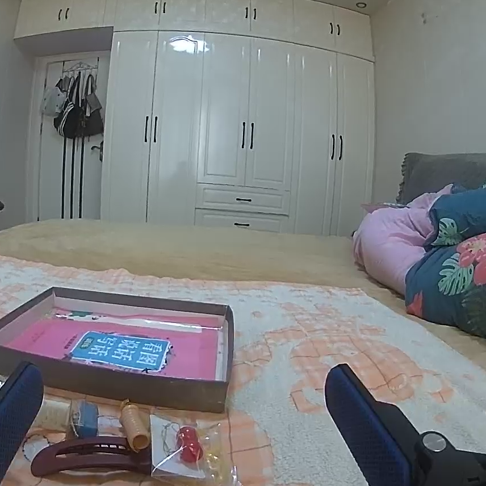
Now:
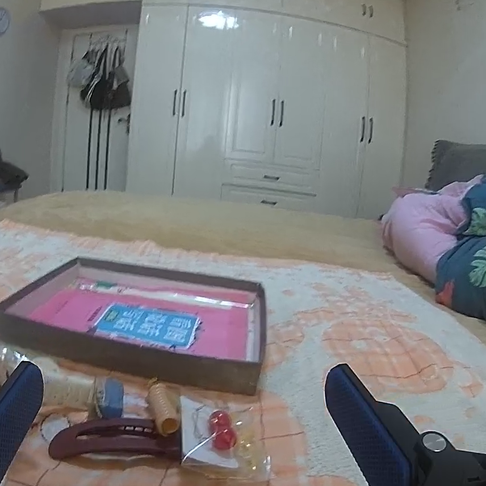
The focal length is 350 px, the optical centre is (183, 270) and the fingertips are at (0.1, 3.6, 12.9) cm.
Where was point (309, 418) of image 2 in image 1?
[276, 432]
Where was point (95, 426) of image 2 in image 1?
[72, 445]
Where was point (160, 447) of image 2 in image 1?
[134, 462]
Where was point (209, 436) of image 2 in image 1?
[177, 449]
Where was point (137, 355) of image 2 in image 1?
[111, 379]
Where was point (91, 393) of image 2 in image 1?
[68, 416]
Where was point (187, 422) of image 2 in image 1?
[157, 438]
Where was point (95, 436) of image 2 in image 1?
[73, 454]
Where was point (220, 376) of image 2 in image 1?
[190, 396]
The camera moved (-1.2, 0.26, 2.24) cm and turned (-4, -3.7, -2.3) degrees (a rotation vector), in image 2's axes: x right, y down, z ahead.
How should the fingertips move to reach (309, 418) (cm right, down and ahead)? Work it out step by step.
In image 1: (276, 432)
Lens distortion: too large to triangulate
Depth by eye ≈ 28.1 cm
Right of the camera ≈ 11.4 cm
Down from the camera ≈ 13.3 cm
From the fingertips = (right, down, depth) − fingertips = (11.4, 13.3, 28.1) − (0.1, 3.6, 12.9) = (11.3, 9.7, 15.2) cm
Would closing now pinch that exact spot? no
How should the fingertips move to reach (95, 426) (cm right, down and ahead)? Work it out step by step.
In image 1: (72, 445)
Lens distortion: too large to triangulate
Depth by eye ≈ 23.7 cm
Right of the camera ≈ -6.6 cm
Down from the camera ≈ 11.7 cm
From the fingertips = (right, down, depth) − fingertips = (-6.6, 11.7, 23.7) − (0.1, 3.6, 12.9) = (-6.7, 8.1, 10.8) cm
Would closing now pinch that exact spot? no
